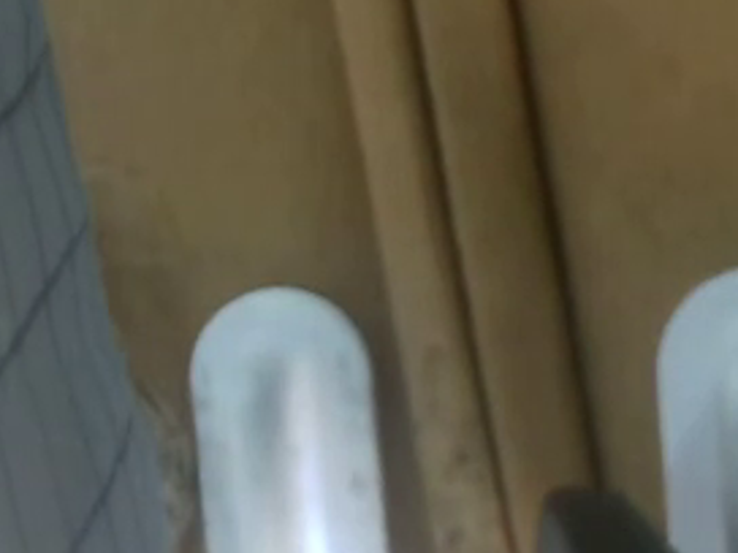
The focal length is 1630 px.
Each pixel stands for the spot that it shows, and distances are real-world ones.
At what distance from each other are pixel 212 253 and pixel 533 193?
0.029 m

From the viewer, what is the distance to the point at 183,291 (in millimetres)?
147

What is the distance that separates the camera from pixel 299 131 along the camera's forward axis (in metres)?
0.142

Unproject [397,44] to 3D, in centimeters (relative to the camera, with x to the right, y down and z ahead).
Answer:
(0.2, -1.9, 13.5)

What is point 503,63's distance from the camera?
133 millimetres

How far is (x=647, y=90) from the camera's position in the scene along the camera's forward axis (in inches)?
5.18

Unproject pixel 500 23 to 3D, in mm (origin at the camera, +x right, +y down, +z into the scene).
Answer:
(10, -20, 133)

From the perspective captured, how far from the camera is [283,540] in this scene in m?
0.145

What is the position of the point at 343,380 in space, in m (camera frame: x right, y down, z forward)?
(-0.002, 0.009, 0.143)

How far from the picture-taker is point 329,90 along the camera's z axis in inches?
5.52

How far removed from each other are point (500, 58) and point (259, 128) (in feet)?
0.073

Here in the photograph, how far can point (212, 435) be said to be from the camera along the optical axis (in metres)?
0.145

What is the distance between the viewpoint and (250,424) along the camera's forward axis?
144 mm

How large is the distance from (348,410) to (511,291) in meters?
0.018

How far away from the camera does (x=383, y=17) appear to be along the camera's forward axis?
0.443 ft
